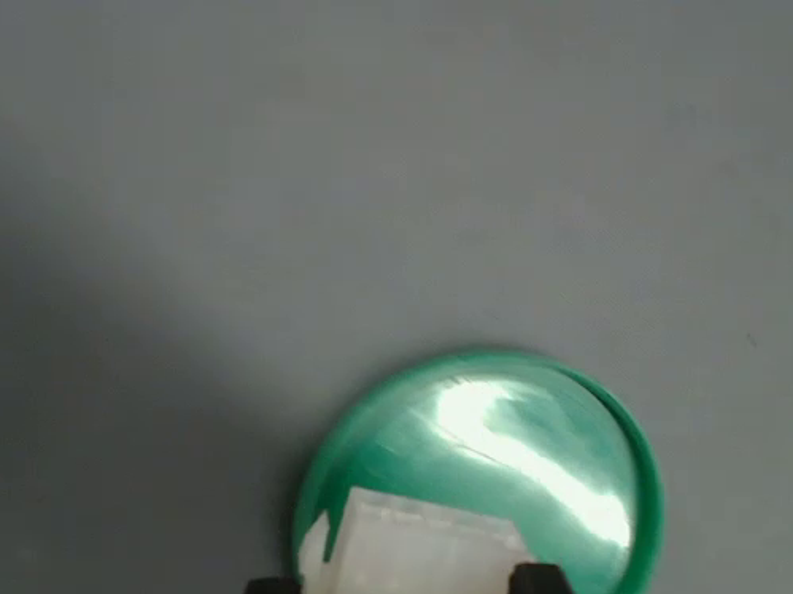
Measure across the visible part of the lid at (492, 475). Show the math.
Physical size ≈ 8.3 cm
Edge pixels: (331, 434), (661, 519)
Size in the image = sqrt((661 - 331)^2 + (519 - 434)^2) = 341 px
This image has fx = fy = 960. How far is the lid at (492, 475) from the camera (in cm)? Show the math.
Distance = focal length * physical size / size in the image = 960 * 8.3 / 341 = 23.4 cm
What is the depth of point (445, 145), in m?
0.215
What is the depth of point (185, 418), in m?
0.218
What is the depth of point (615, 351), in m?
0.228
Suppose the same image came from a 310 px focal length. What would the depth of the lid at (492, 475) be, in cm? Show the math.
Distance = focal length * physical size / size in the image = 310 * 8.3 / 341 = 7.5 cm
